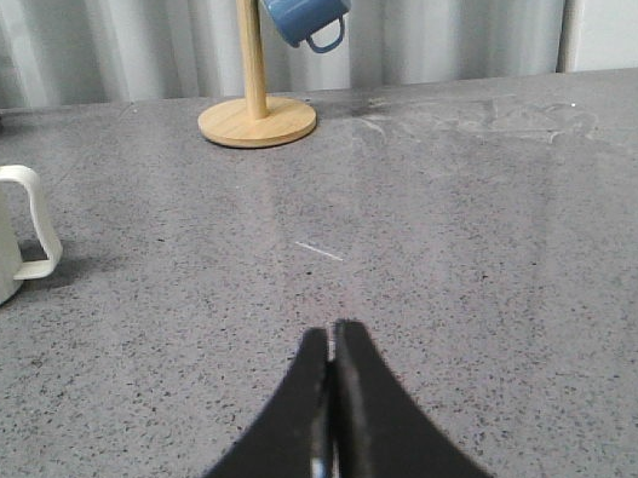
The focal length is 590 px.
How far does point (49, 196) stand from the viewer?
52.5cm

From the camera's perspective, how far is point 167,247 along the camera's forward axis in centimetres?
43.4

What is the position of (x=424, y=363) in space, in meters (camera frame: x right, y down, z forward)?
(0.054, 0.064, 0.308)

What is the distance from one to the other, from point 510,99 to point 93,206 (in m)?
0.459

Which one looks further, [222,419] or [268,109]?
[268,109]

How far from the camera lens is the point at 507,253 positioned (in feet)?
1.285

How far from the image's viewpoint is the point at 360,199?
0.477 m

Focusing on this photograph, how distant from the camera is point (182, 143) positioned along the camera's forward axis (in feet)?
2.021

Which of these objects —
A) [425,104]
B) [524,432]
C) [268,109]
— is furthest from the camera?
[425,104]

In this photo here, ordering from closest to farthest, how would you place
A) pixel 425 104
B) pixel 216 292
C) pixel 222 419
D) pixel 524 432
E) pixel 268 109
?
pixel 524 432 < pixel 222 419 < pixel 216 292 < pixel 268 109 < pixel 425 104

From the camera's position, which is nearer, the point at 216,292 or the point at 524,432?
the point at 524,432

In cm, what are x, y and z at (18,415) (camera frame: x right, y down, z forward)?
(-14.6, 8.6, 30.1)

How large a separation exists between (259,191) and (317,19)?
0.182 metres

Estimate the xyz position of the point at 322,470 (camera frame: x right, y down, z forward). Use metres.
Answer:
(0.000, 0.028, 0.073)

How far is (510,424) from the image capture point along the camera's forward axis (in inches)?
10.68

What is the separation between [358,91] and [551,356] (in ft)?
1.651

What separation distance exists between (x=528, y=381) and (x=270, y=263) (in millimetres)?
183

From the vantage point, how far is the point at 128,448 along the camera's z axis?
278 mm

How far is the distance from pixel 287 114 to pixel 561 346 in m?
0.411

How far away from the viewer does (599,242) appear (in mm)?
395

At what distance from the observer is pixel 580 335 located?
0.317 m

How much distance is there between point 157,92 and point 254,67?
0.228 metres

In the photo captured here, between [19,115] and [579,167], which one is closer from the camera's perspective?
[579,167]
